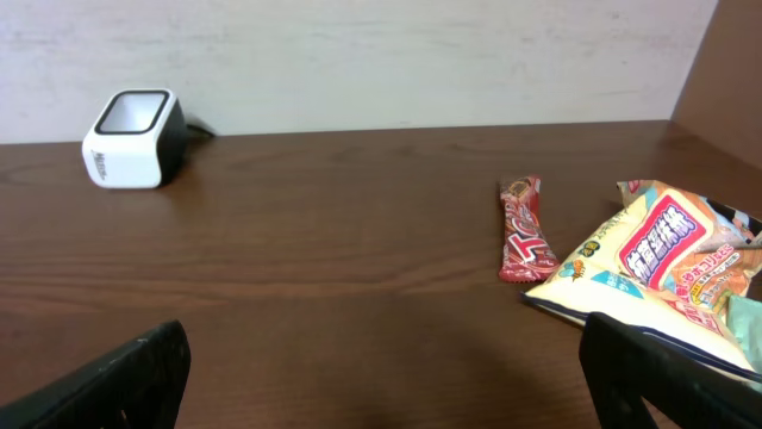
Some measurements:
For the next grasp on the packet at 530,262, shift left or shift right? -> right
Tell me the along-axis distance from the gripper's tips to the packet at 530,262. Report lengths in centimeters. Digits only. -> 21.1
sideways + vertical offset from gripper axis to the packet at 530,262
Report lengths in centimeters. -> right 12.9 and down 10.4
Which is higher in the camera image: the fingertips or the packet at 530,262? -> the packet at 530,262
